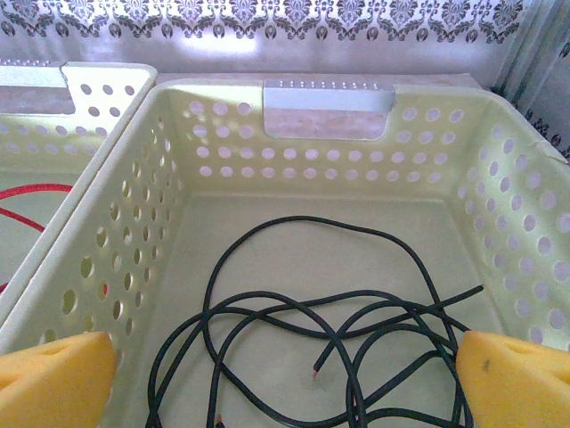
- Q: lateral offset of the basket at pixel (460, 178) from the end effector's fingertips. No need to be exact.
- 5 in to the right.
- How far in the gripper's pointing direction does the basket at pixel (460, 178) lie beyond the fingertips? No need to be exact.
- 6 in.
